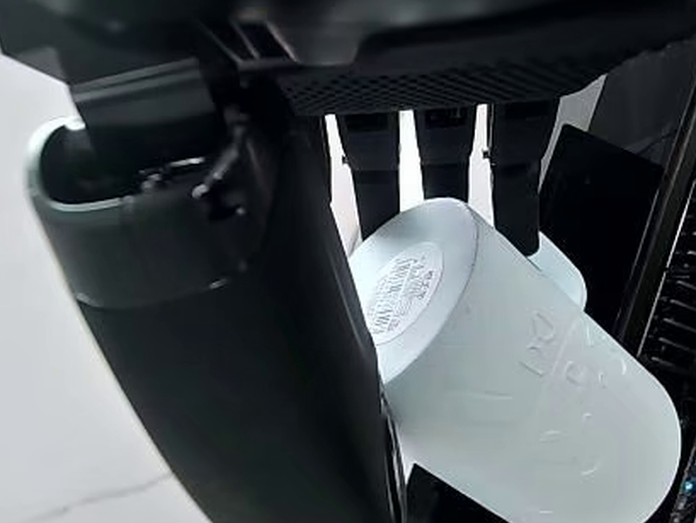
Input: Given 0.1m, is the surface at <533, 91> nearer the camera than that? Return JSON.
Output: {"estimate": true}
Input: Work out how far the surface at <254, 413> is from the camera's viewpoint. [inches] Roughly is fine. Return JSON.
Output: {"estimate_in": 3}
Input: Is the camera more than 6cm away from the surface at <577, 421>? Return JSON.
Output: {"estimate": true}
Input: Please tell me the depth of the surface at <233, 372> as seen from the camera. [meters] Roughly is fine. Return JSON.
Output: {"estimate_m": 0.06}
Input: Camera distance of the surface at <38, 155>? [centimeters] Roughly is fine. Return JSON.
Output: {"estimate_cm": 6}
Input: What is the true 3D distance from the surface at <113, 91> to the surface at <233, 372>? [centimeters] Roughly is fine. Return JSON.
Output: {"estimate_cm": 3}
